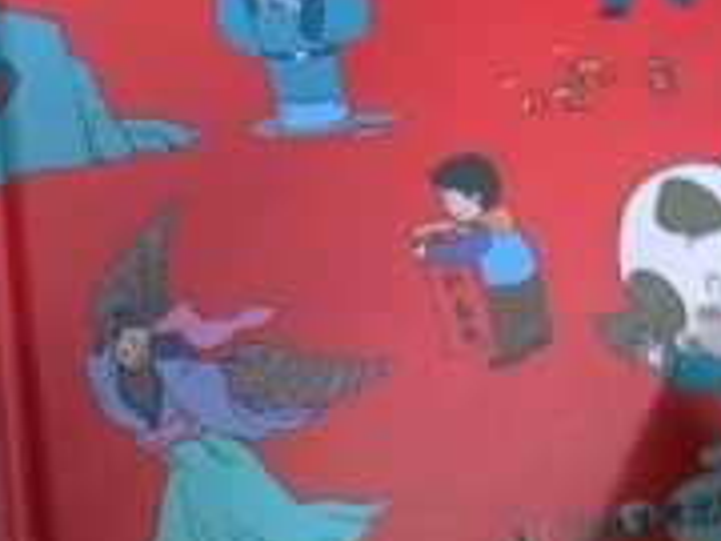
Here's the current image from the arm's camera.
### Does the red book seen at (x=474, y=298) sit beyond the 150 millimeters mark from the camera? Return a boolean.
False

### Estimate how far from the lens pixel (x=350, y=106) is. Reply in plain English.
Pixel (x=350, y=106) sits about 100 millimeters away.

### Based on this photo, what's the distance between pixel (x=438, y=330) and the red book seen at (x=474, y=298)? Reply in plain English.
Close to 6 millimeters.

